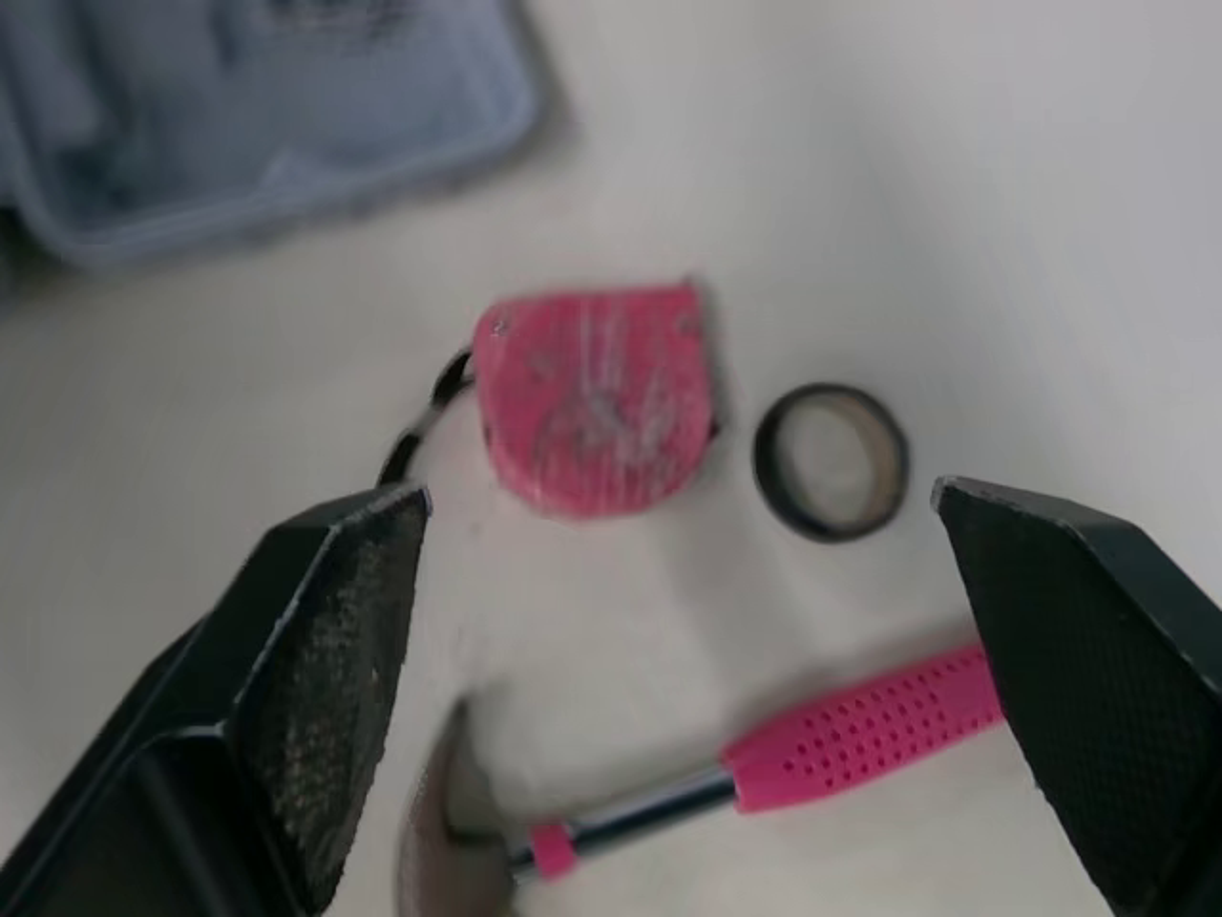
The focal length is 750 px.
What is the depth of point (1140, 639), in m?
0.06
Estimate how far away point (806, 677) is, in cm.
19.1
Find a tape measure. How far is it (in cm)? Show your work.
Pixel: (594, 400)
Opposite edges: (535, 295), (552, 516)
Apparent size = √((552 − 535)² + (516 − 295)²) = 222 px
Actual size ≈ 5.7 cm
Distance from the camera = focal length × actual size / apparent size = 750 × 5.7 / 222 = 19.3 cm
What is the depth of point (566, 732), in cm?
17.8
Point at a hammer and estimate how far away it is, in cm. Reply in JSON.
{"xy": [867, 726], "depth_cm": 18.3}
